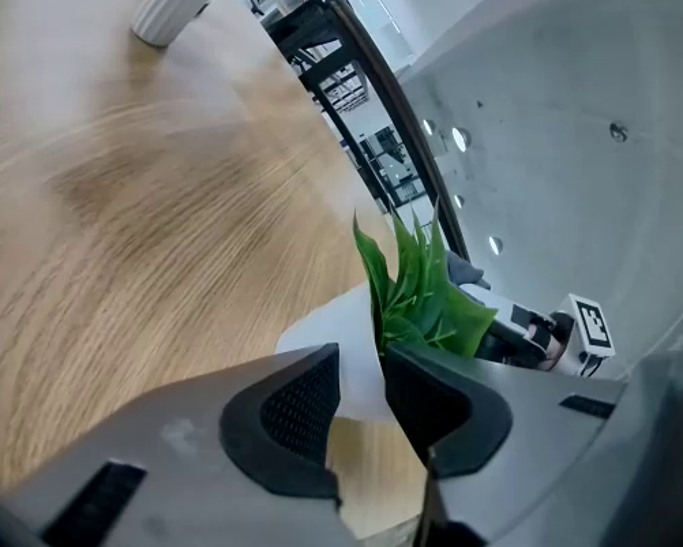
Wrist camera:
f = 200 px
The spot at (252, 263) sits 17.7cm from the camera.
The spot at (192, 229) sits 13.4cm from the camera.
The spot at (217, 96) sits 17.5cm from the camera.
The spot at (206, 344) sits 12.2cm from the camera.
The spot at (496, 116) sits 277.1cm from the camera.
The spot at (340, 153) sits 53.5cm from the camera.
